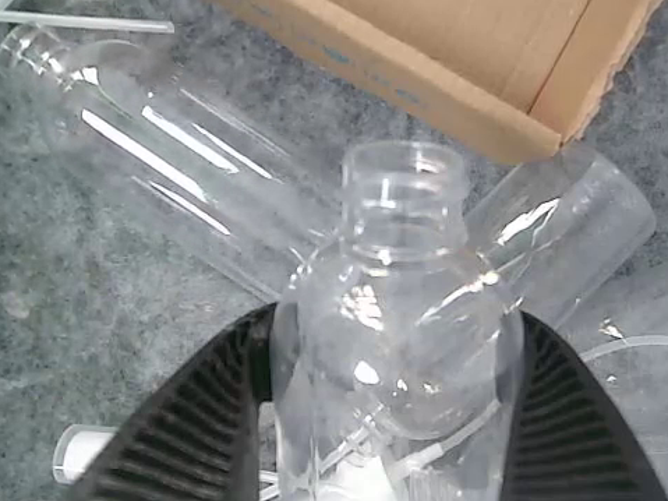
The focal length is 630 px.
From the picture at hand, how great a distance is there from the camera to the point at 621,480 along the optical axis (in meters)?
0.09

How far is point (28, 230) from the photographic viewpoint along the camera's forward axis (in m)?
0.21

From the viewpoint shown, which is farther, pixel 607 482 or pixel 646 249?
pixel 646 249

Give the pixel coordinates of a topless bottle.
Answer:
(403,211)

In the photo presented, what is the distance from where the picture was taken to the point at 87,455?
209 millimetres

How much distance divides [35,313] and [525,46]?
180 mm

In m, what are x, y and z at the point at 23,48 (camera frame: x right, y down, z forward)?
(-0.099, -0.065, 0.205)

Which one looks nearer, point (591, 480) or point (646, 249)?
point (591, 480)

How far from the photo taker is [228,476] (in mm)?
92

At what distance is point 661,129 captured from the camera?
7.93 inches

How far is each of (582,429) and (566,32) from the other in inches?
5.79

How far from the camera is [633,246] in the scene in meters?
0.20

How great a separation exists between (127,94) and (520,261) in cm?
13.8

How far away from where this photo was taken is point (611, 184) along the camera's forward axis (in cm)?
20.1

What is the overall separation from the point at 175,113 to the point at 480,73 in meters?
0.10

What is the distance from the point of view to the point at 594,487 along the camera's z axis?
85 millimetres

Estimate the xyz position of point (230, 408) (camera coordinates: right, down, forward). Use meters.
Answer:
(-0.017, 0.026, 0.107)
